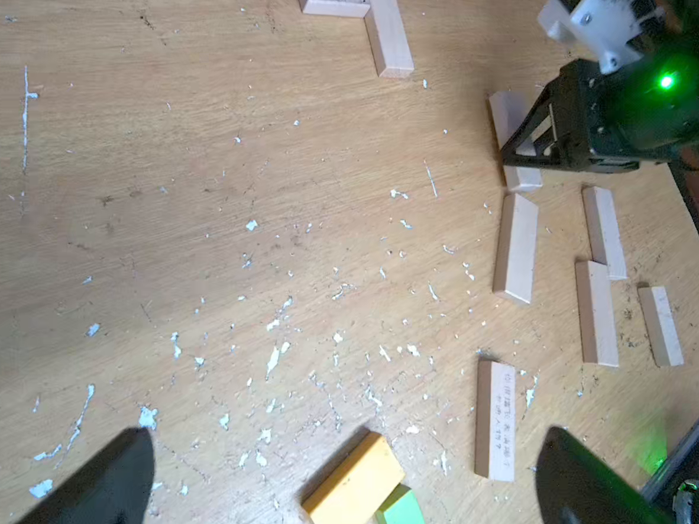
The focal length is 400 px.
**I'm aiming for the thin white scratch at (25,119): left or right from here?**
Left.

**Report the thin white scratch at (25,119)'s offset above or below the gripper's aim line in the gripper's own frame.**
37 mm up.

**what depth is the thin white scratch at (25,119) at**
221 mm.

